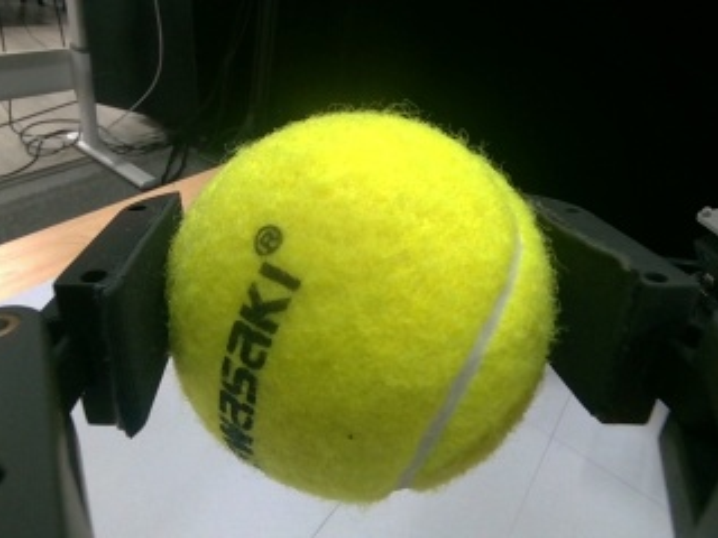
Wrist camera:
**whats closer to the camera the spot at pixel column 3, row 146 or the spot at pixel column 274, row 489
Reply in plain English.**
From the camera's viewpoint, the closer of the spot at pixel column 3, row 146 and the spot at pixel column 274, row 489 is the spot at pixel column 274, row 489.

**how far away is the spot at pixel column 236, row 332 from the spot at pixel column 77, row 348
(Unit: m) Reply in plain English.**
The spot at pixel column 77, row 348 and the spot at pixel column 236, row 332 sit about 0.027 m from each other.

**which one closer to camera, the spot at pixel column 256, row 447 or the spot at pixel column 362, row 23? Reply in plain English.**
In the comparison between the spot at pixel column 256, row 447 and the spot at pixel column 362, row 23, the closer to the camera is the spot at pixel column 256, row 447.

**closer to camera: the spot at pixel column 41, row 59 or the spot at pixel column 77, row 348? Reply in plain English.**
Comparing the spot at pixel column 41, row 59 with the spot at pixel column 77, row 348, the nearer to the camera is the spot at pixel column 77, row 348.

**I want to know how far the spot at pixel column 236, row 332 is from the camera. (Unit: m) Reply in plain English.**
The spot at pixel column 236, row 332 is at a depth of 0.075 m.

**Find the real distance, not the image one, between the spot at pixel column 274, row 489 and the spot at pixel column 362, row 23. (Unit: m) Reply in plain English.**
The vector from the spot at pixel column 274, row 489 to the spot at pixel column 362, row 23 has a length of 1.349 m.

